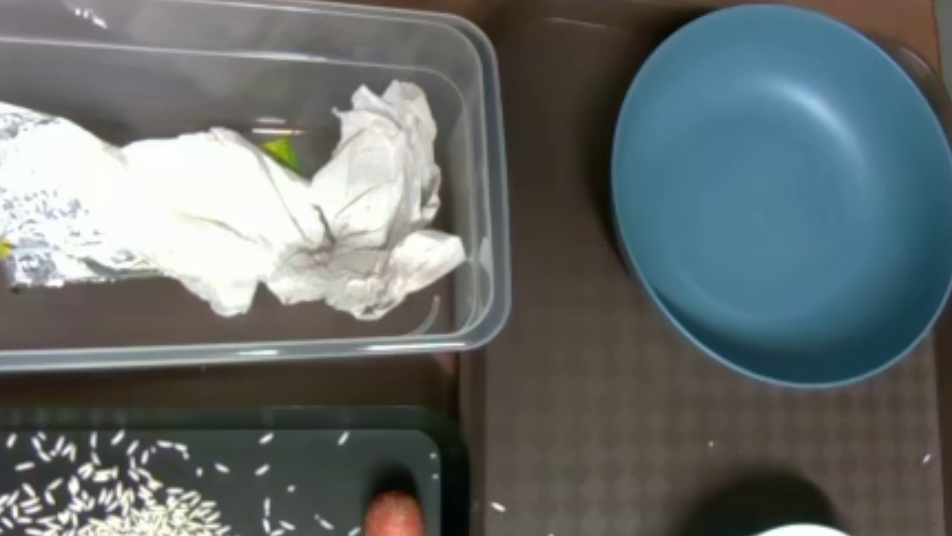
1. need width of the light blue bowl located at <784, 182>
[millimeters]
205mm or so.
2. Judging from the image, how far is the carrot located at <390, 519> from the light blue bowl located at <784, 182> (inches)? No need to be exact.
Looks like 11in.
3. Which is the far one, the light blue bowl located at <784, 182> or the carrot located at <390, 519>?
The light blue bowl is further.
